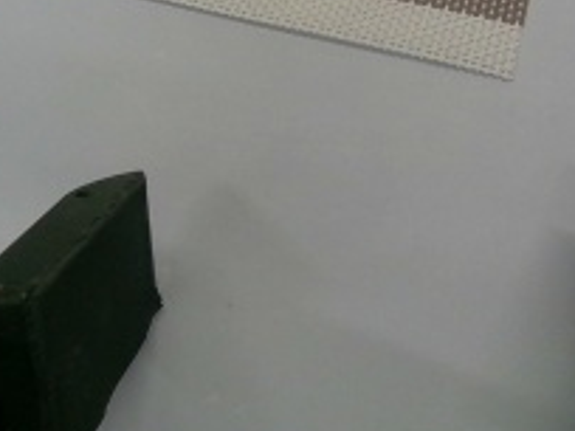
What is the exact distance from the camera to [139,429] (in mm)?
94

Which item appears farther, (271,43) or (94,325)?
(271,43)

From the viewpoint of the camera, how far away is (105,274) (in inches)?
2.98

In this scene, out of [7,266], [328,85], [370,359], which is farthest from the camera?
[328,85]

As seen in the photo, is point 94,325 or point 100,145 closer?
point 94,325

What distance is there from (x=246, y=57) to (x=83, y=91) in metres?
0.032

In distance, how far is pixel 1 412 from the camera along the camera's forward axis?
6.5 centimetres

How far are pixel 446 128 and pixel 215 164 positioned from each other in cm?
4.3

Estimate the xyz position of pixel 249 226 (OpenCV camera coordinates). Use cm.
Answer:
(-0.6, 0.2, 10.6)

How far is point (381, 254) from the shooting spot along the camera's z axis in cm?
10.3

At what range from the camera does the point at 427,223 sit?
4.12 inches

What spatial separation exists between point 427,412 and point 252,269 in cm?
3.5

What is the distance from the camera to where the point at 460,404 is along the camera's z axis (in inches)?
3.62

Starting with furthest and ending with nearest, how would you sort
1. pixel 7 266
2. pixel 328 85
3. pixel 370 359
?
1. pixel 328 85
2. pixel 370 359
3. pixel 7 266

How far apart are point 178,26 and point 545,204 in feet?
0.264

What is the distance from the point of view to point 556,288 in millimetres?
98

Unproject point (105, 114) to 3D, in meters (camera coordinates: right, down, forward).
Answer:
(-0.034, -0.020, 0.118)

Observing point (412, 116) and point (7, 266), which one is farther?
point (412, 116)

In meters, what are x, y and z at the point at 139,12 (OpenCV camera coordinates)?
(-0.031, -0.043, 0.129)

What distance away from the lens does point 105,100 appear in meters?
0.119

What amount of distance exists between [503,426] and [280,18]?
87 mm

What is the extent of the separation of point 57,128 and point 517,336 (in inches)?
3.53

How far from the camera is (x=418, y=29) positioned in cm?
12.3
